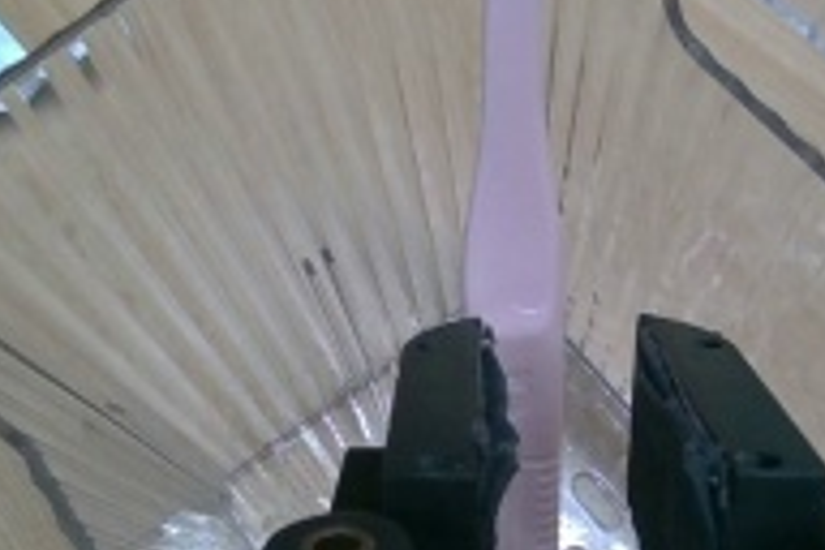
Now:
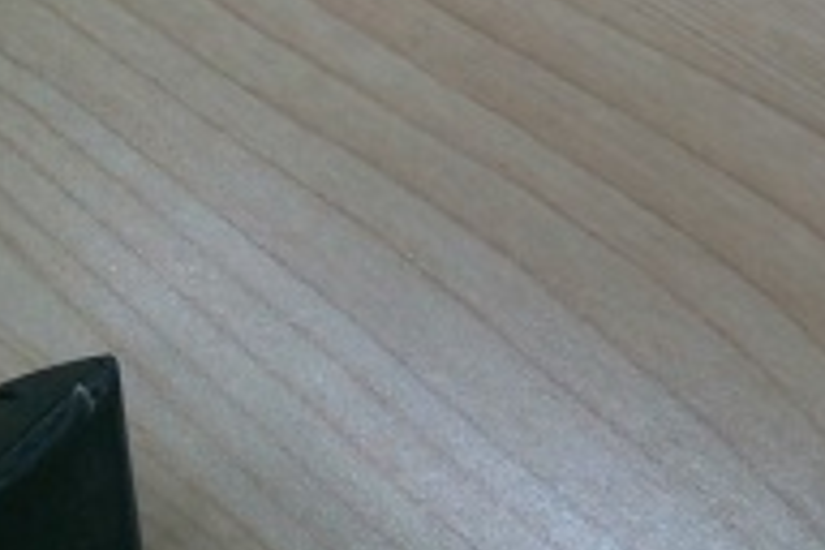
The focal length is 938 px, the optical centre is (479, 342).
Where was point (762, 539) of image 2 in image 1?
out of view
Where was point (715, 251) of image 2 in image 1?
out of view
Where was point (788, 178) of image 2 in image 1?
out of view
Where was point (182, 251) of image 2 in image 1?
out of view
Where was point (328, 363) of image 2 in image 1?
out of view
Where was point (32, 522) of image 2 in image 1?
on the gripper
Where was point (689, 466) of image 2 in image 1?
out of view
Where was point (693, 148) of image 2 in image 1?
out of view
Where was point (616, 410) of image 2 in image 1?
out of view
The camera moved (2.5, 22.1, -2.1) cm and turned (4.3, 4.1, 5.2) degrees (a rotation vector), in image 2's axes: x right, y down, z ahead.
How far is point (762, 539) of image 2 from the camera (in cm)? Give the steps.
In image 1: out of view, so can't triangulate
Depth ≈ 9.9 cm
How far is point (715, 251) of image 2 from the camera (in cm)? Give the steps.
In image 1: out of view, so can't triangulate
Depth ≈ 11.6 cm
